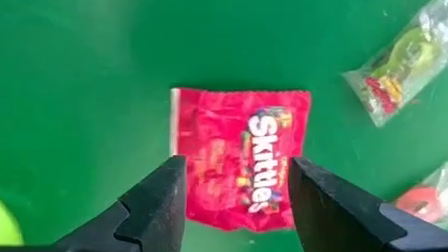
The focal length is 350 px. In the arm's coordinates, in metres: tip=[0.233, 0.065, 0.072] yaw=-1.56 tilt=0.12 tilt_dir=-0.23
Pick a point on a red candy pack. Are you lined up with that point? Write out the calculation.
Red candy pack: at (238, 130)
Where the gripper would land: (230, 117)
Error right in the picture ≈ 0.005 m
Error up in the picture ≈ -0.006 m
Picture right, in the arm's axes = (cos(yaw), sin(yaw)) = (cos(-1.56), sin(-1.56)) = (0.011, -1.000)
Picture up, in the arm's axes = (-sin(yaw), cos(yaw)) = (1.000, 0.011)
Move = error right × picture right + error up × picture up = 0.005 × (0.011, -1.000) + (-0.006) × (1.000, 0.011) = (-0.006, -0.005) m
New position = tip + move = (0.233, 0.065) + (-0.006, -0.005) = (0.227, 0.060) m
Distance to move = √((-0.006)² + (-0.005)²) = 0.008 m
Lined up (within 0.02 m)? 0.008 < 0.02, so yes
